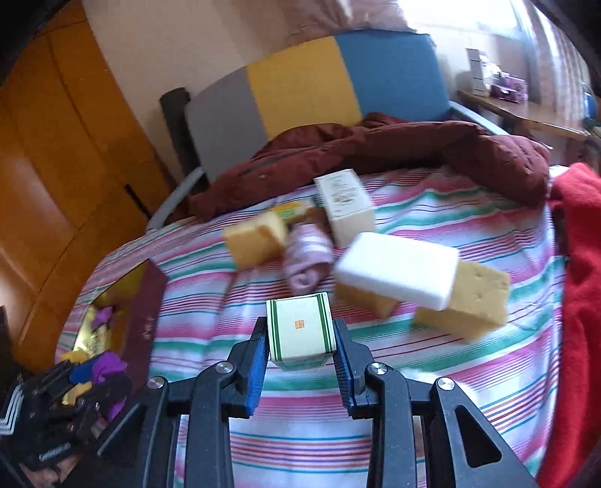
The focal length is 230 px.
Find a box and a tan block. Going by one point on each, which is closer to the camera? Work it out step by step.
Box: at (299, 322), depth ≈ 10.7 cm
Tan block: at (476, 311), depth ≈ 14.1 cm
Comparison: 10.7 < 14.1
Answer: box
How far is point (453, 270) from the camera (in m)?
0.151
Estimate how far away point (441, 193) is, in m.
0.292
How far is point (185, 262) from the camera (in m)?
0.394
